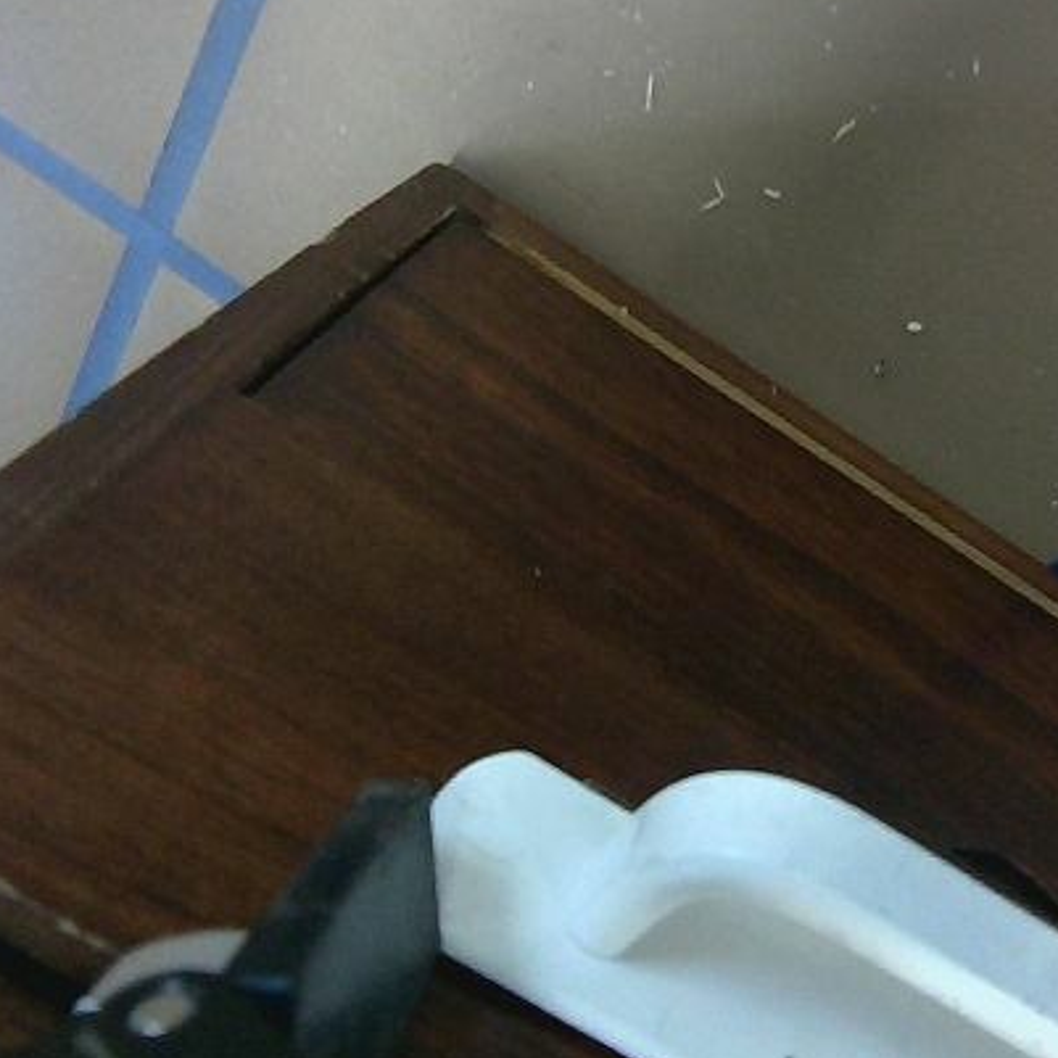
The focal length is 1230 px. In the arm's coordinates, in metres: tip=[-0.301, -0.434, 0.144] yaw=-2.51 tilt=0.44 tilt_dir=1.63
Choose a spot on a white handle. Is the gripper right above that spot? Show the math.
White handle: at (848, 932)
Going straight down, the gripper lands at: (798, 779)
Offset right in the picture ≈ 0.010 m
Offset up in the picture ≈ -0.003 m
Picture right, in the arm's axes = (cos(yaw), sin(yaw)) = (cos(-2.51), sin(-2.51)) = (-0.807, -0.590)
Picture up, in the arm's axes = (-sin(yaw), cos(yaw)) = (0.590, -0.807)
Move = offset right × picture right + offset up × picture up = 0.010 × (-0.807, -0.590) + (-0.003) × (0.590, -0.807) = (-0.010, -0.003) m
Goal = tip + move = (-0.301, -0.434) + (-0.010, -0.003) = (-0.311, -0.437) m
Length of the move = √((-0.010)² + (-0.003)²) = 0.010 m
Lined up (within 0.02 m)? 0.010 < 0.02, so yes
